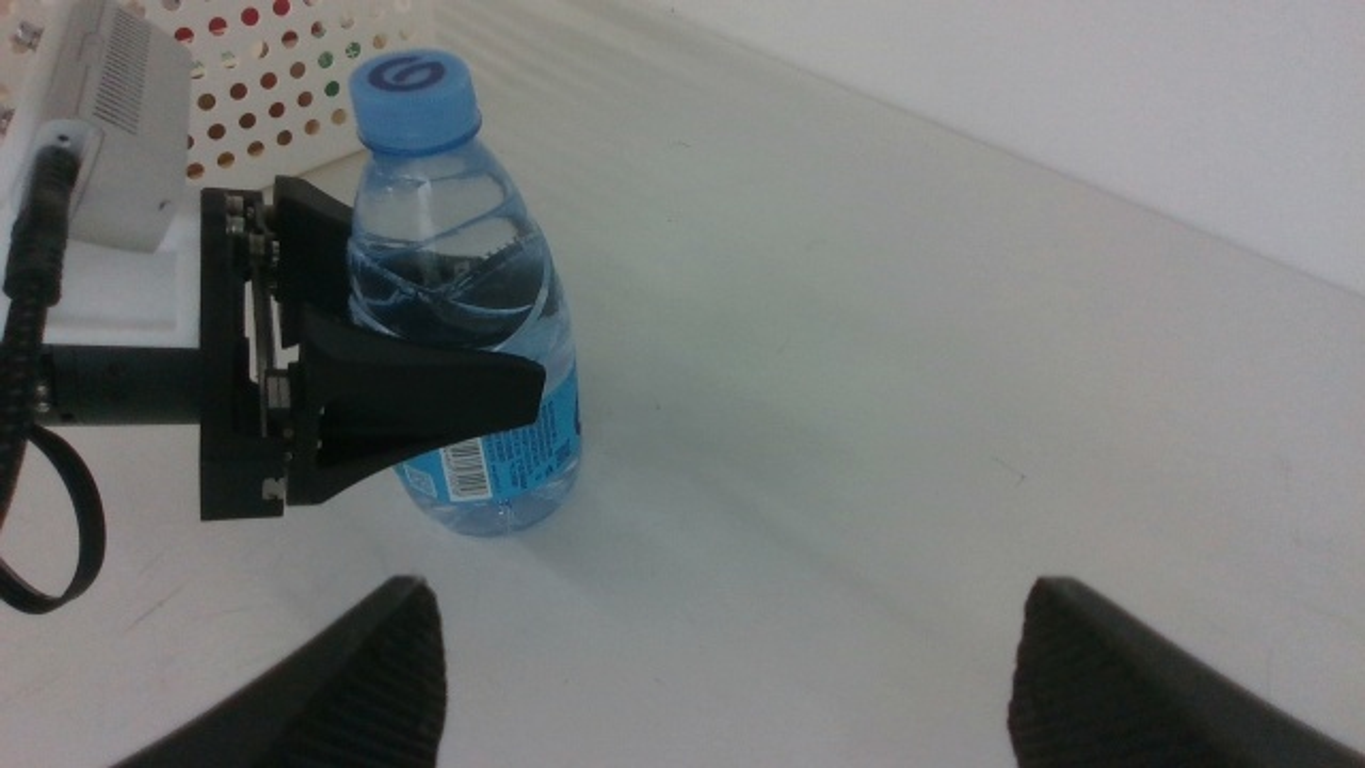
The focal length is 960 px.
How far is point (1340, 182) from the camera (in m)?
0.449
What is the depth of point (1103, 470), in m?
0.384
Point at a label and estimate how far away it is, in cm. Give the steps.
Position in the image: (491, 468)
Edge pixels: (431, 497), (579, 415)
Apparent span = √((579 − 431)² + (497 − 415)²) = 169 px
Actual span ≈ 5.7 cm
Depth = focal length × actual span / apparent span = 960 × 5.7 / 169 = 32.4 cm
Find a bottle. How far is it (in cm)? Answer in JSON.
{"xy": [448, 254], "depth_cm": 26.9}
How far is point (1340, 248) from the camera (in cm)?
46.6
